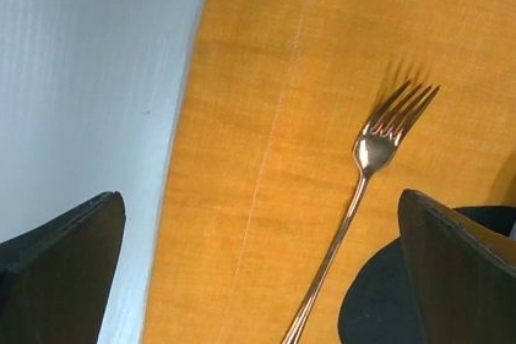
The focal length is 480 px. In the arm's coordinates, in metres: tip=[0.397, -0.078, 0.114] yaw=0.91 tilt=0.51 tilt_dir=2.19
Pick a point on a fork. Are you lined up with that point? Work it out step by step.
Fork: pixel (379, 140)
Spot straight below the gripper: (232, 112)
Error right in the picture: about 0.076 m
Error up in the picture: about -0.019 m
Picture right, in the arm's axes = (cos(yaw), sin(yaw)) = (cos(0.91), sin(0.91)) = (0.614, 0.790)
Picture up, in the arm's axes = (-sin(yaw), cos(yaw)) = (-0.790, 0.614)
Move = error right * picture right + error up * picture up = 0.076 * (0.614, 0.790) + (-0.019) * (-0.790, 0.614) = (0.062, 0.048) m
Target = tip + move = (0.397, -0.078) + (0.062, 0.048) = (0.459, -0.030) m
Distance to move = sqrt(0.062^2 + 0.048^2) = 0.078 m
Lined up (within 0.02 m)? 0.078 >= 0.02, so no
